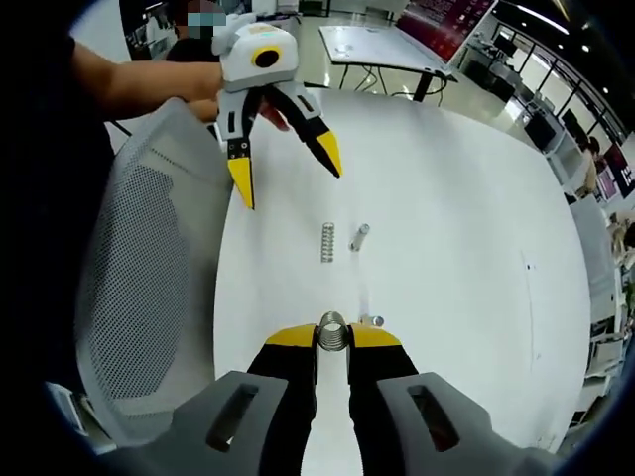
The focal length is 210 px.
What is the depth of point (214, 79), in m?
0.197
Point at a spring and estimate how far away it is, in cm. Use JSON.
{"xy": [327, 228], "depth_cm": 28.8}
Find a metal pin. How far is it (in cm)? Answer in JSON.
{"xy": [355, 245], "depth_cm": 27.2}
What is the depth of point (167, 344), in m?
0.182
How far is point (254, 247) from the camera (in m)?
0.275
